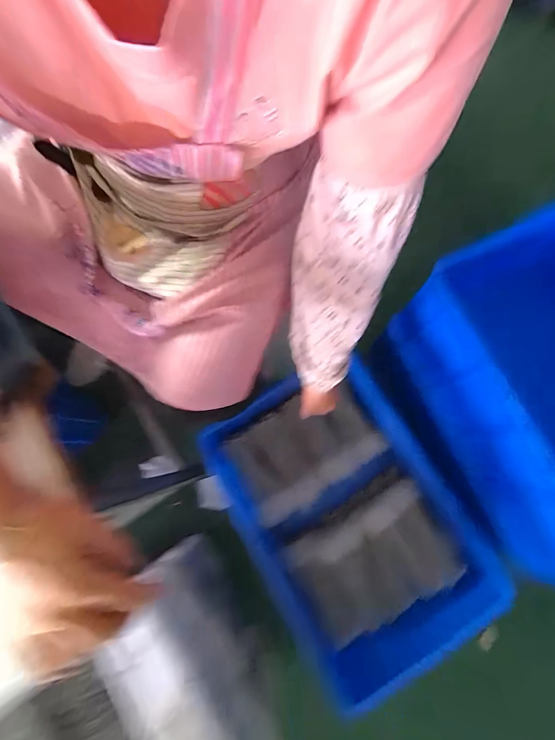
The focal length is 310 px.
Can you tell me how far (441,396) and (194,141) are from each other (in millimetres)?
640

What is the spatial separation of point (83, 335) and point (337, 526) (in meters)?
0.728

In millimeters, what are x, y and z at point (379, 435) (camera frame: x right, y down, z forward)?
(251, 161, 778)

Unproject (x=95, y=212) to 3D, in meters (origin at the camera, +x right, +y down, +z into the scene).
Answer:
(-0.252, -0.219, 0.437)

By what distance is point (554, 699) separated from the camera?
0.805 metres

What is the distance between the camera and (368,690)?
618 millimetres

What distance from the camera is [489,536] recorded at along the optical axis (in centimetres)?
63.6

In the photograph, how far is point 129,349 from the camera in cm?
54.6

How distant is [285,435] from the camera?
0.791 metres

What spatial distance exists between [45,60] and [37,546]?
312 mm

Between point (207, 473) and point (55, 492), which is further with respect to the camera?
point (207, 473)

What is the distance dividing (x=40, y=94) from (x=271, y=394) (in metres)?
0.657

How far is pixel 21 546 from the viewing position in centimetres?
22.0

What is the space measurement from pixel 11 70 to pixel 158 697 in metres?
0.657

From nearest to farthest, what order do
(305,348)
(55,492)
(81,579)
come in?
(81,579)
(55,492)
(305,348)

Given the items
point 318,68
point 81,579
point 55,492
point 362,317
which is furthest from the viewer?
point 362,317

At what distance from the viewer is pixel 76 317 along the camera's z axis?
49.5 cm

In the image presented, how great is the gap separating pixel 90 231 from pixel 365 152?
1.300 feet

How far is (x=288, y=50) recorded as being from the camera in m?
0.166

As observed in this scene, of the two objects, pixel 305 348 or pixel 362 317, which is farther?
pixel 305 348

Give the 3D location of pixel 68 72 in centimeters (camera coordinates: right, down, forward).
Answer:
(-12.5, -17.9, 18.9)

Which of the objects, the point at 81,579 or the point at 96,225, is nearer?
the point at 81,579

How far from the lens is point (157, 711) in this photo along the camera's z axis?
0.406 meters
